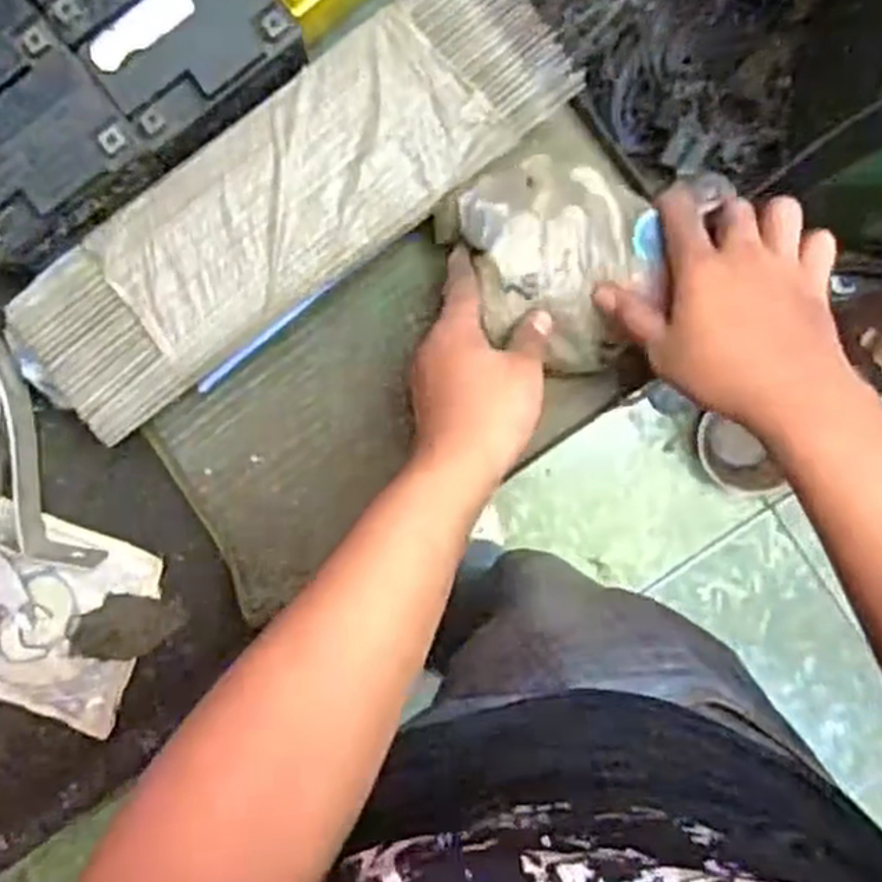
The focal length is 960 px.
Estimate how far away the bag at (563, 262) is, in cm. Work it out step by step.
Edge pixels: (551, 156), (551, 373)
True size: about 12.9 cm
Size in pixels = 373 - 156 = 217 px
Depth = focal length * true size / size in pixels = 960 * 12.9 / 217 = 57.1 cm
